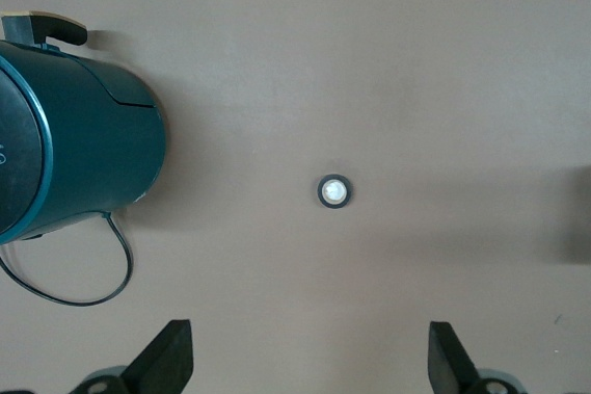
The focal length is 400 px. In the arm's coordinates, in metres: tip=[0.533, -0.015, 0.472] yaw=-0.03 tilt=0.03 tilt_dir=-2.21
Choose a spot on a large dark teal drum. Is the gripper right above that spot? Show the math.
Large dark teal drum: at (84, 145)
Where the gripper would land: (334, 201)
Gap right in the picture ~ -0.263 m
Gap up in the picture ~ 0.091 m
Picture right, in the arm's axes = (cos(yaw), sin(yaw)) = (cos(-0.03), sin(-0.03)) = (1.000, -0.030)
Picture up, in the arm's axes = (-sin(yaw), cos(yaw)) = (0.030, 1.000)
Move = gap right * picture right + gap up * picture up = -0.263 * (1.000, -0.030) + 0.091 * (0.030, 1.000) = (-0.260, 0.099) m
Goal = tip + move = (0.533, -0.015) + (-0.260, 0.099) = (0.273, 0.084) m
Distance to move = sqrt((-0.260)**2 + 0.099**2) = 0.278 m
Lined up (within 0.02 m)? 0.278 >= 0.02, so no
